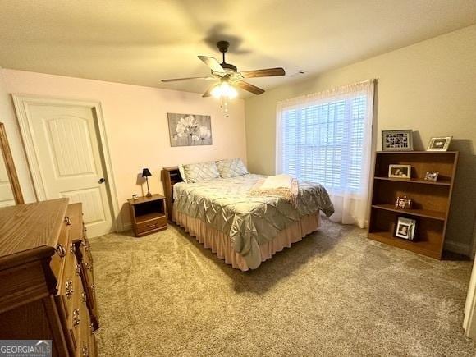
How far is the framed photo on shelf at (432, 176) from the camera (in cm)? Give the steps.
Edges: (424, 176), (438, 176)
Physical size ≈ 15.8 cm
Size in pixels = 438 − 424 = 14 px
Focal length ≈ 200 px
Distance from the camera = focal length × physical size ÷ size in pixels = 200 × 15.8 ÷ 14 = 225.7 cm
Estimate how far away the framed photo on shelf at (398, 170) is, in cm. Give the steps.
Edges: (388, 170), (411, 172)
Physical size ≈ 28.5 cm
Size in pixels = √((411 − 388)² + (172 − 170)²) = 23 px
Distance from the camera = focal length × physical size ÷ size in pixels = 200 × 28.5 ÷ 23 = 247.8 cm
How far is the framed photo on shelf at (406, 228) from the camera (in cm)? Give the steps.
Edges: (407, 217), (403, 239)
Physical size ≈ 27.1 cm
Size in pixels = √((407 − 403)² + (239 − 217)²) = 22 px
Distance from the camera = focal length × physical size ÷ size in pixels = 200 × 27.1 ÷ 22 = 246.4 cm
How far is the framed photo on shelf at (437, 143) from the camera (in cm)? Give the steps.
Edges: (426, 150), (451, 137)
Physical size ≈ 30.8 cm
Size in pixels = √((451 − 426)² + (150 − 137)²) = 28 px
Distance from the camera = focal length × physical size ÷ size in pixels = 200 × 30.8 ÷ 28 = 220.0 cm
